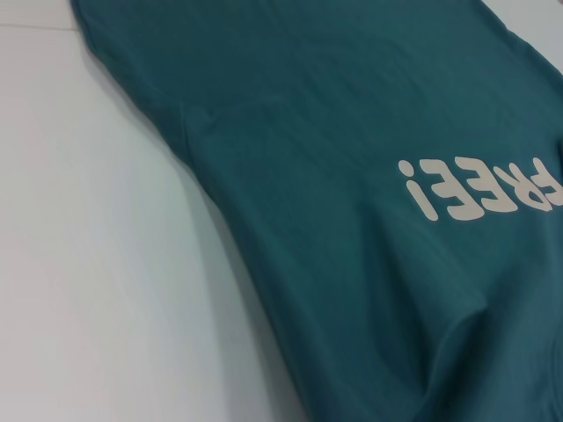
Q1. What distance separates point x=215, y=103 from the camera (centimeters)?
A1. Around 35.1 cm.

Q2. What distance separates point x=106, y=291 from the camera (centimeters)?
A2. Around 23.1 cm.

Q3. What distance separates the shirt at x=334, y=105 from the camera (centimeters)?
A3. Around 40.7 cm.

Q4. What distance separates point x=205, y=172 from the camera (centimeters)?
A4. Around 30.3 cm.

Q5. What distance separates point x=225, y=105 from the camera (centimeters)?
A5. Around 35.4 cm.

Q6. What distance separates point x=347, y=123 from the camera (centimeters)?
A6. Around 39.5 cm.

